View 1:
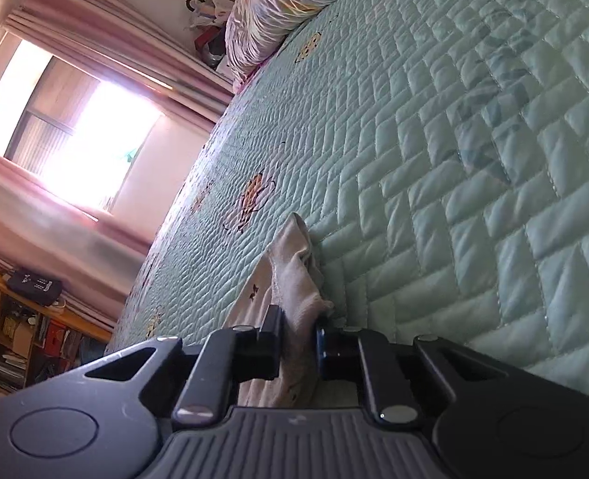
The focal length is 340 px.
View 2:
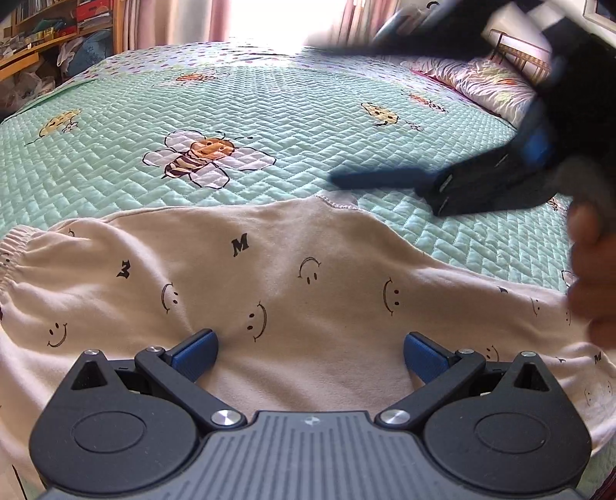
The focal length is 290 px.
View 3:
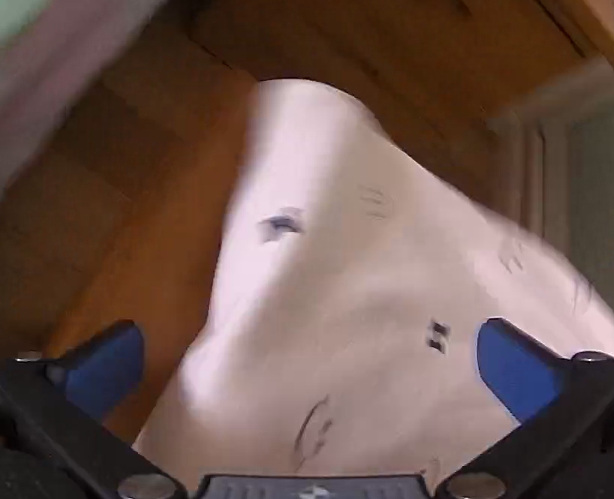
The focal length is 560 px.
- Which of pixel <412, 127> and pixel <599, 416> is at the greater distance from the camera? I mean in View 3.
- pixel <412, 127>
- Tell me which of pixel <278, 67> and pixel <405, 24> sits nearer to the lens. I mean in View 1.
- pixel <405, 24>
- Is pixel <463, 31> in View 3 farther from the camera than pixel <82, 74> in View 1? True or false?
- false
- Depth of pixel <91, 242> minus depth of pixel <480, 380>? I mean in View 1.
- 2193 millimetres
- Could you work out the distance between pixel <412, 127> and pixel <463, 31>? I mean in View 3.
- 189 millimetres
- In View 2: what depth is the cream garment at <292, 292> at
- 155 millimetres
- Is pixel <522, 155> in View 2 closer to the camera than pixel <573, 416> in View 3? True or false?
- false
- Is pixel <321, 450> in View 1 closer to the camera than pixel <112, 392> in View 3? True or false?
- true
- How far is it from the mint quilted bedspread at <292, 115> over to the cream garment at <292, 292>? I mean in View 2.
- 320 millimetres
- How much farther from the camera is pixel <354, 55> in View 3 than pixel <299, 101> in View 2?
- 304 millimetres
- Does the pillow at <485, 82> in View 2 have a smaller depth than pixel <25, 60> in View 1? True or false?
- true
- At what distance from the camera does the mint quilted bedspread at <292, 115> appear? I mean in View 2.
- 375 millimetres
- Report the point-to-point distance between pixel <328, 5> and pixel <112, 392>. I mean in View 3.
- 663 millimetres
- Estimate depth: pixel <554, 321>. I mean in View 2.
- 177 millimetres
